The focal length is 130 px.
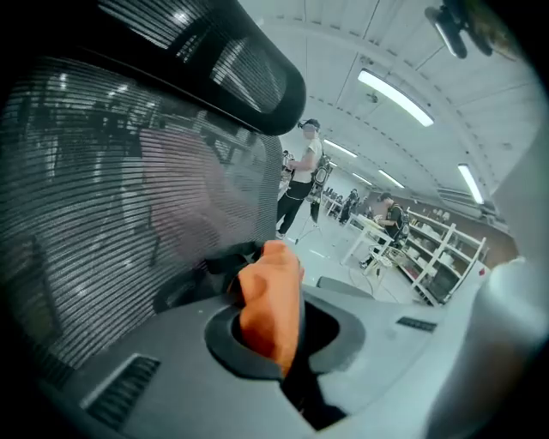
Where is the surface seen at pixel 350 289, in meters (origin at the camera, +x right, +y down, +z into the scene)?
(0.265, 0.259, 0.391)

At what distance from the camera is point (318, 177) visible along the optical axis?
4.531ft

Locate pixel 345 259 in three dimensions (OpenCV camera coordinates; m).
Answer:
(1.146, 0.702, 1.947)

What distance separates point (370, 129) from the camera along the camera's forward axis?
7.918ft

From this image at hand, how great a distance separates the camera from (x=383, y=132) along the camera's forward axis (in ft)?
7.33

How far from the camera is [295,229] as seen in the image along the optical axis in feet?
8.23

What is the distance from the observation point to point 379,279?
6.549 ft

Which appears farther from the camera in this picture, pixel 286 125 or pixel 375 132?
pixel 375 132

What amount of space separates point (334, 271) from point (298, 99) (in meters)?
2.03

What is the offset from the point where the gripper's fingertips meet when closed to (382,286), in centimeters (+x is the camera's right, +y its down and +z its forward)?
(192.2, 121.9, 168.9)

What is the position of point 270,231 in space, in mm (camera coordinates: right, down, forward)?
(-14, 38, 329)

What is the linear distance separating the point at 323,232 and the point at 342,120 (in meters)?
2.92

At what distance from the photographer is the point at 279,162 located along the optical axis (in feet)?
1.05

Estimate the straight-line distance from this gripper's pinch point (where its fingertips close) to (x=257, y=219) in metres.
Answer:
0.20

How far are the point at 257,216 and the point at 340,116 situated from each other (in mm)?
3694

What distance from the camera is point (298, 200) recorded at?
155.9cm

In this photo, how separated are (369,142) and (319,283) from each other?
4.33m

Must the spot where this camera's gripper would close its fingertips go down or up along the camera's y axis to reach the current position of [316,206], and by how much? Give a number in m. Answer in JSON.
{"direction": "up", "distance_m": 0.181}

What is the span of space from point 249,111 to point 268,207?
0.21 metres

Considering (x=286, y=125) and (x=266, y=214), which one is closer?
(x=286, y=125)

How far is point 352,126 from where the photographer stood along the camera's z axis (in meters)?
2.66

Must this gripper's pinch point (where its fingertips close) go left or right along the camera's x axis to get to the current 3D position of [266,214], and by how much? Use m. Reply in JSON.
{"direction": "left", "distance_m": 0.032}

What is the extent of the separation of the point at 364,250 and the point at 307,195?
92.10 inches

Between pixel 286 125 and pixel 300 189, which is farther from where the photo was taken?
pixel 300 189

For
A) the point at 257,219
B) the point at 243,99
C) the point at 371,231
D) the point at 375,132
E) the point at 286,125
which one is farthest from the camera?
the point at 375,132

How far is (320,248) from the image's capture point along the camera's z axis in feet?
7.27

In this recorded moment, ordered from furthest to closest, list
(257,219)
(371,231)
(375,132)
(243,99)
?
(375,132) > (371,231) > (257,219) > (243,99)
